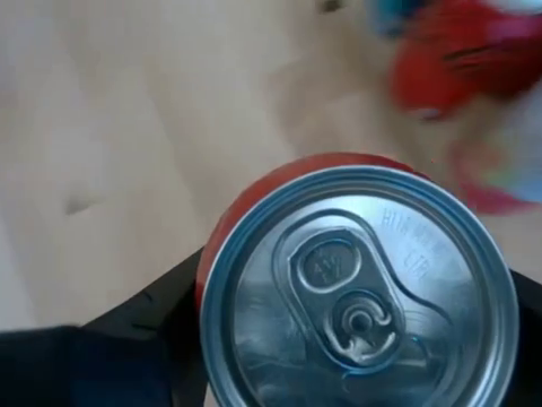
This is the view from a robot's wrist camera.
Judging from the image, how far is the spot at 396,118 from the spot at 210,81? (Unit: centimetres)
16.3

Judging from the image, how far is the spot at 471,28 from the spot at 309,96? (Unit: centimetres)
14.2

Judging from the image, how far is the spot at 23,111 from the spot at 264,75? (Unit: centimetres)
20.0

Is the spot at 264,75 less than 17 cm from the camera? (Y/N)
N.

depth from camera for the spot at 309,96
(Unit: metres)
0.313

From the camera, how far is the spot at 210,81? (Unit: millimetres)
317

